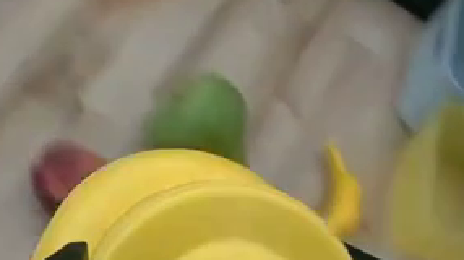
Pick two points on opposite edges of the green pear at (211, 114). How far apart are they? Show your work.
Physical size ≈ 7.3 cm
Opposite edges: (156, 105), (246, 121)
Size in pixels = √((246 - 156)² + (121 - 105)²) = 91 px
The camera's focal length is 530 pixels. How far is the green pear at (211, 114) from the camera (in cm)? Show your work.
Depth = focal length × physical size / size in pixels = 530 × 7.3 / 91 = 42.5 cm
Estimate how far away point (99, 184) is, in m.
0.120
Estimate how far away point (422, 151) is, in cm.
46.1
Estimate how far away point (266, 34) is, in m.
0.525
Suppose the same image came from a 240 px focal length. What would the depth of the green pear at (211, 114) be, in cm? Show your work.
Depth = focal length × physical size / size in pixels = 240 × 7.3 / 91 = 19.3 cm
